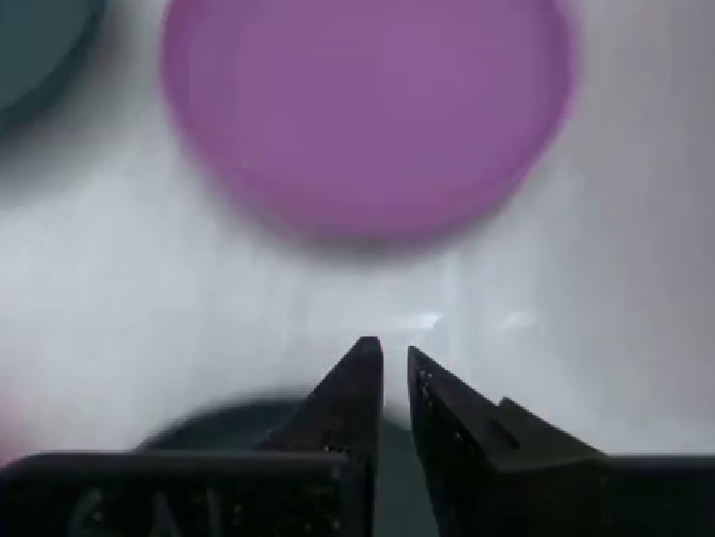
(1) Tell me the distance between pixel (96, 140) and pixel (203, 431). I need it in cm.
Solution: 14.7cm
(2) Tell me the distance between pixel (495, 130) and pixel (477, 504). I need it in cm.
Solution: 18.5cm
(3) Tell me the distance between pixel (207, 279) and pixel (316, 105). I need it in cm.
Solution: 9.4cm
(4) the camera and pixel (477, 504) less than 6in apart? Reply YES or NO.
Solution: YES
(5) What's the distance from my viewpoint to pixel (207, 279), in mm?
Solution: 202mm
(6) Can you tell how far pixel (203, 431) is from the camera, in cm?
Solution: 18.3cm
